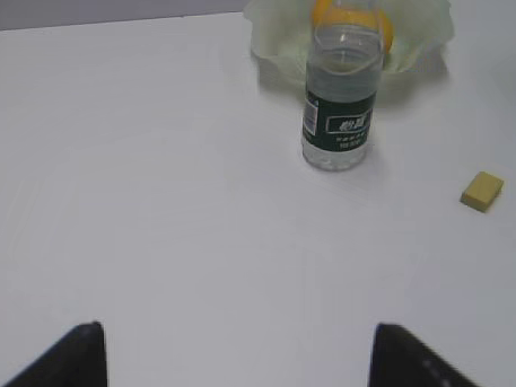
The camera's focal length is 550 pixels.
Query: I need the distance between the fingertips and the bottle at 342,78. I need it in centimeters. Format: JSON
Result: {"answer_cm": 35}
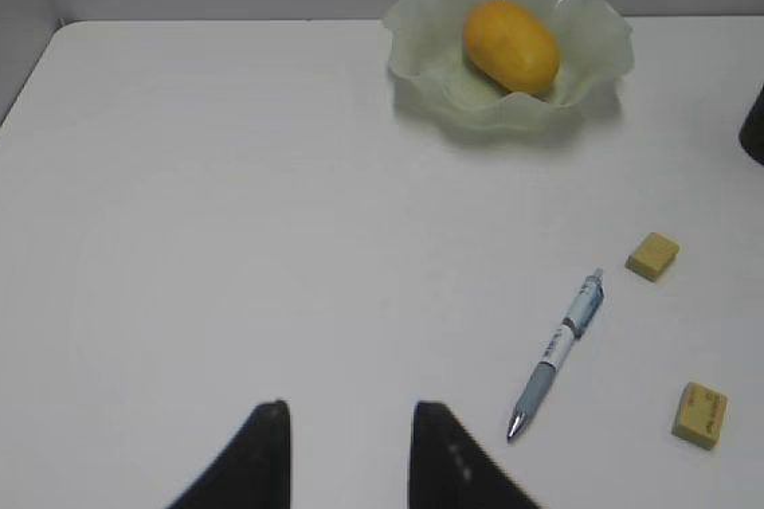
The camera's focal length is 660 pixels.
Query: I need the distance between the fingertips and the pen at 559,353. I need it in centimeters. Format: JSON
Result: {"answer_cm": 32}
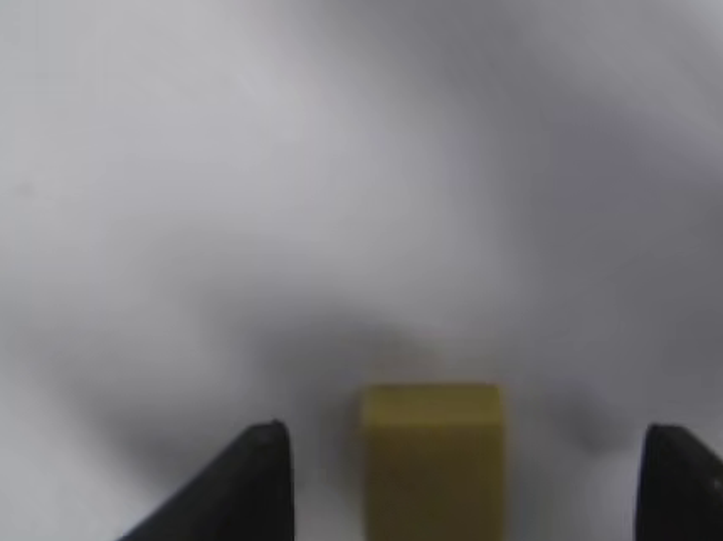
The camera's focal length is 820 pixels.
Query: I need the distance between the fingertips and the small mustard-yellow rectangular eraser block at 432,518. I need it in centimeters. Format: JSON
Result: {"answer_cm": 1}
